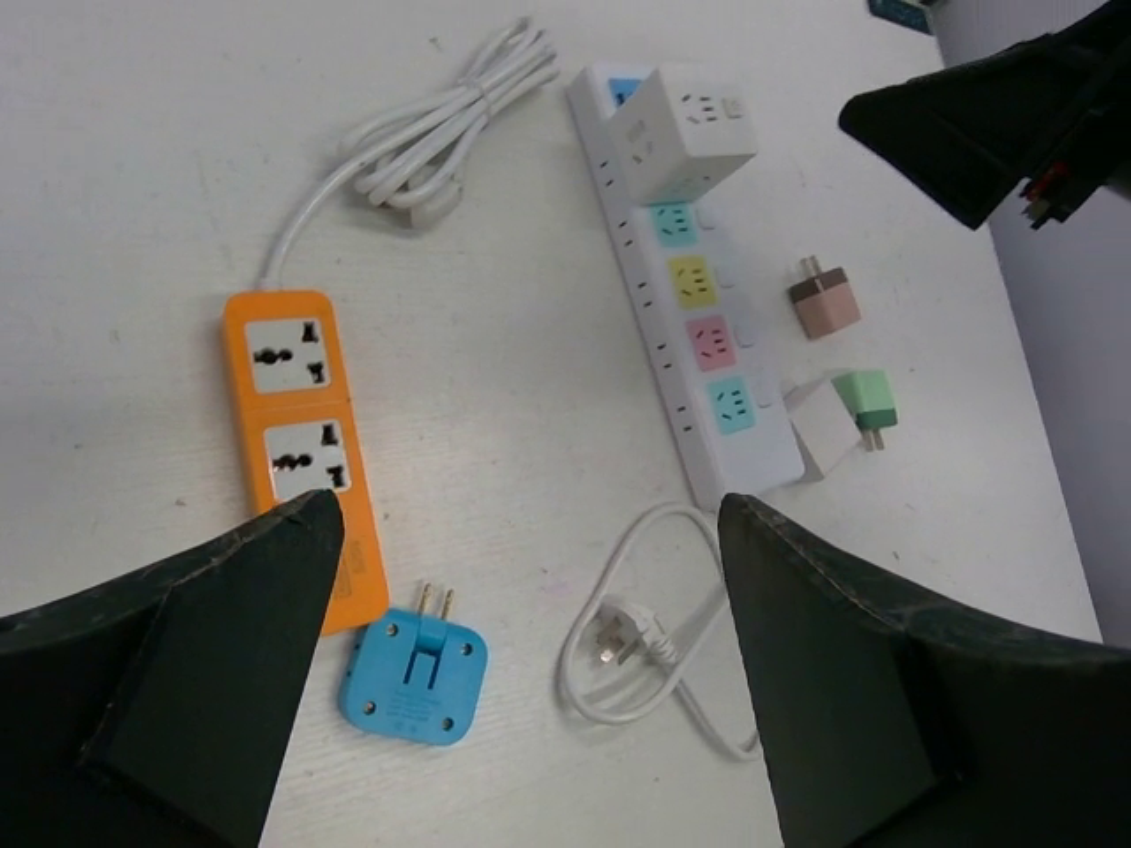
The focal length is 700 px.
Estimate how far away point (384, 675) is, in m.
0.33
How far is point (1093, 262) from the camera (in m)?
0.67
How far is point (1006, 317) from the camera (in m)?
0.69
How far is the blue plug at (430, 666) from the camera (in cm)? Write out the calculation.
Actual size ≈ 6.5 cm
Edges: (356, 648), (481, 679)
Apparent size = sqrt((481 - 356)^2 + (679 - 648)^2) = 129 px
Depth = focal length * actual size / apparent size = 700 * 6.5 / 129 = 35.3 cm
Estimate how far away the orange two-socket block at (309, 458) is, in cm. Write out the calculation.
Actual size ≈ 5.0 cm
Edges: (247, 471), (359, 449)
Apparent size = sqrt((359 - 247)^2 + (471 - 449)^2) = 114 px
Depth = focal length * actual size / apparent size = 700 * 5.0 / 114 = 30.7 cm
